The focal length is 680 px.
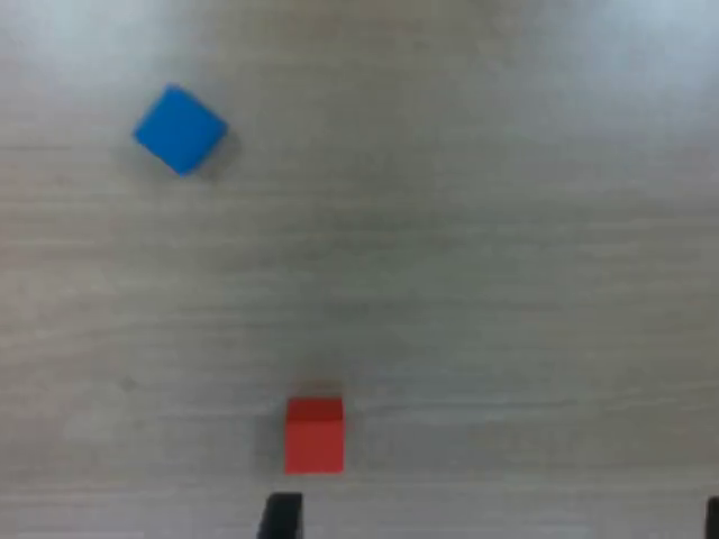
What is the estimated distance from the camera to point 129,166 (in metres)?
0.30

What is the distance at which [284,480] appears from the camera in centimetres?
33.2

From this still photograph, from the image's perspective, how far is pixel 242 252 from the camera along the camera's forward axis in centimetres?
30.7

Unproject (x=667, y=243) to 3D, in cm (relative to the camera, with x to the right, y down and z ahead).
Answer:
(14.2, -1.3, 31.8)

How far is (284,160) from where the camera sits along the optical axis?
0.30 meters

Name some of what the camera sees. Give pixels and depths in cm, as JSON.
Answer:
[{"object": "red cube", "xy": [312, 432], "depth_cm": 30.0}, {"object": "blue cube", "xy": [180, 128], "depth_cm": 26.9}]

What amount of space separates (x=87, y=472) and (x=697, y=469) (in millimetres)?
296

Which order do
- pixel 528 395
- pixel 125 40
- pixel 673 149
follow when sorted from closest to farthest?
pixel 125 40, pixel 673 149, pixel 528 395

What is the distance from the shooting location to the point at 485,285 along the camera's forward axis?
0.32m

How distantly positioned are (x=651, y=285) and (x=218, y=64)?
0.717 feet

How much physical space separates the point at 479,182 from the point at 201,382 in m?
0.16

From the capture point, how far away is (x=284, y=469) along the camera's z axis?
13.01 inches

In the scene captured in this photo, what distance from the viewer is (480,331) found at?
322 millimetres

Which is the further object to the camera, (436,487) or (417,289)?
(436,487)

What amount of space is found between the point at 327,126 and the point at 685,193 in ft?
0.54

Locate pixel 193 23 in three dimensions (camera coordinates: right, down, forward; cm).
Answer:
(-6.8, -10.3, 28.5)

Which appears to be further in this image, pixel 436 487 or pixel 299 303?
pixel 436 487

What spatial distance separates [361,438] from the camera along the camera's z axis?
0.33 metres
